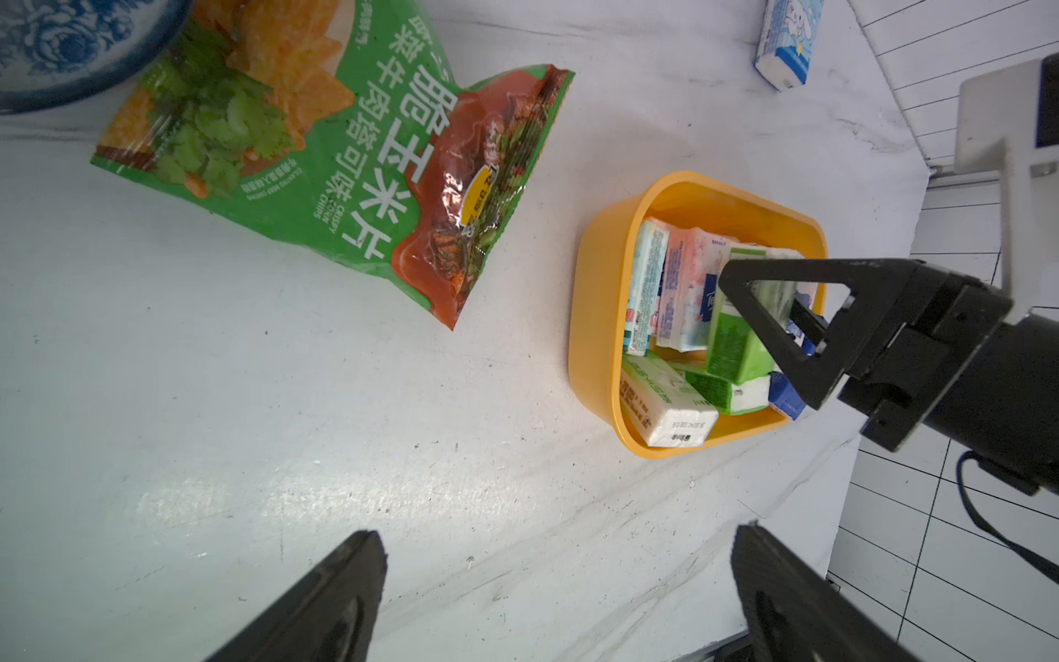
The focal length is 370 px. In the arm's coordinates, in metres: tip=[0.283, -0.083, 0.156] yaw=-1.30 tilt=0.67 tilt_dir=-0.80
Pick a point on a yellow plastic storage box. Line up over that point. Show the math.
Yellow plastic storage box: at (685, 198)
Going straight down, the gripper lands at: (406, 393)
Gap right in the picture ≈ 0.167 m
Gap up in the picture ≈ 0.105 m
Picture right, in the arm's axes = (cos(yaw), sin(yaw)) = (cos(-1.30), sin(-1.30)) = (0.267, -0.964)
Picture up, in the arm's axes = (-sin(yaw), cos(yaw)) = (0.964, 0.267)
Move = gap right · picture right + gap up · picture up = 0.167 · (0.267, -0.964) + 0.105 · (0.964, 0.267) = (0.146, -0.133) m
Goal = tip + move = (0.283, -0.083) + (0.146, -0.133) = (0.429, -0.216) m
Distance to move = √(0.146² + (-0.133)²) = 0.197 m
Lined up before the move (within 0.02 m)? 0.197 ≥ 0.02, so no
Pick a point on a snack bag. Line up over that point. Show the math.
Snack bag: at (299, 118)
Going straight down, the gripper lands at: (406, 393)
Gap right in the picture ≈ -0.039 m
Gap up in the picture ≈ 0.116 m
Picture right, in the arm's axes = (cos(yaw), sin(yaw)) = (cos(-1.30), sin(-1.30)) = (0.267, -0.964)
Picture up, in the arm's axes = (-sin(yaw), cos(yaw)) = (0.964, 0.267)
Move = gap right · picture right + gap up · picture up = -0.039 · (0.267, -0.964) + 0.116 · (0.964, 0.267) = (0.101, 0.069) m
Goal = tip + move = (0.283, -0.083) + (0.101, 0.069) = (0.384, -0.014) m
Distance to move = √(0.101² + 0.069²) = 0.122 m
Lined up before the move (within 0.02 m)? 0.122 ≥ 0.02, so no
